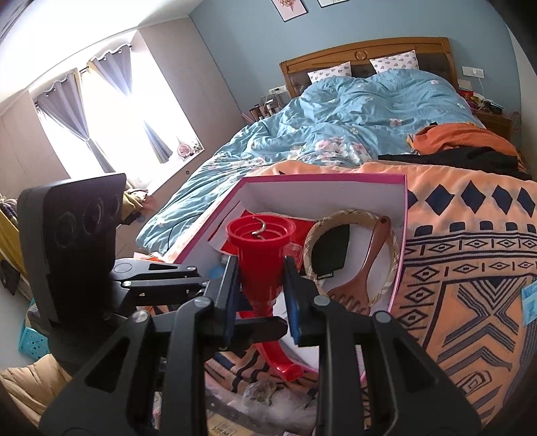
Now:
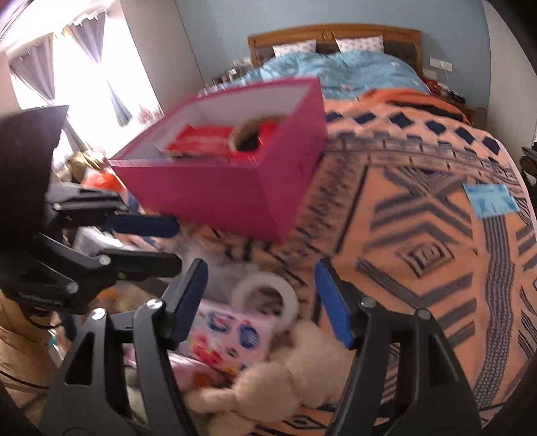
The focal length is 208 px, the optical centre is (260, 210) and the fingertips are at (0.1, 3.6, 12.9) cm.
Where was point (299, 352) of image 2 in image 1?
out of view
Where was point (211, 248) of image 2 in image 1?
[295, 391]
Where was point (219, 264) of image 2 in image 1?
[300, 407]
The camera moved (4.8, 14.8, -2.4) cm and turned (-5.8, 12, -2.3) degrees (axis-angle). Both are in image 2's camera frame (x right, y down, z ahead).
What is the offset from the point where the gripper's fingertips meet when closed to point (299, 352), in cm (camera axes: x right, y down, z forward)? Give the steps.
Same point in image 1: out of view, so can't triangulate
Depth by eye: about 11.7 cm
Right of the camera: about 2.7 cm
Down from the camera: about 9.8 cm
Offset = (right, down, depth) - fingertips = (2.7, 9.8, 11.7) - (0.1, 3.6, 12.9) = (2.6, 6.2, -1.2) cm
Would closing now pinch that exact spot? no
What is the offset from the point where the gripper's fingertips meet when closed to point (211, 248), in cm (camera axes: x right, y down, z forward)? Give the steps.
Same point in image 1: (295, 391)
Lens distortion: too large to triangulate
Depth by eye: about 20.9 cm
Right of the camera = (x - centre x) * depth / focal length = (211 - 260) * 20.9 / 208 = -4.9 cm
Down from the camera = (y - centre y) * depth / focal length = (248 - 210) * 20.9 / 208 = 3.8 cm
Offset = (right, down, depth) - fingertips = (-4.9, 3.8, 20.9) - (0.1, 3.6, 12.9) = (-5.0, 0.2, 8.0) cm
Would closing now pinch that exact spot? no
